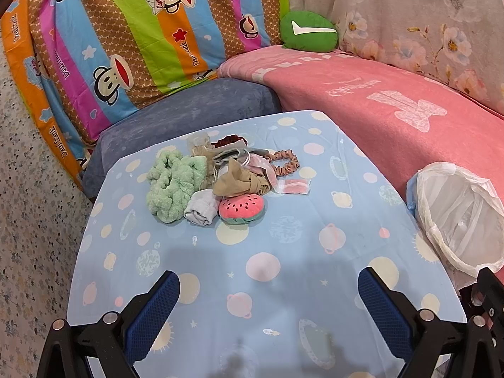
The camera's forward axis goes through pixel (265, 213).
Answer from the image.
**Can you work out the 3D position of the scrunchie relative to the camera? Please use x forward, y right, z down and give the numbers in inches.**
[17.6, 1.4, -3.5]

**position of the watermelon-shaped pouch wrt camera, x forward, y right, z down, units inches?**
[13.2, -1.5, 0.1]

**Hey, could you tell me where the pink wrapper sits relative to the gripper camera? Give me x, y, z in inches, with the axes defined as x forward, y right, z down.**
[15.4, 2.0, -1.3]

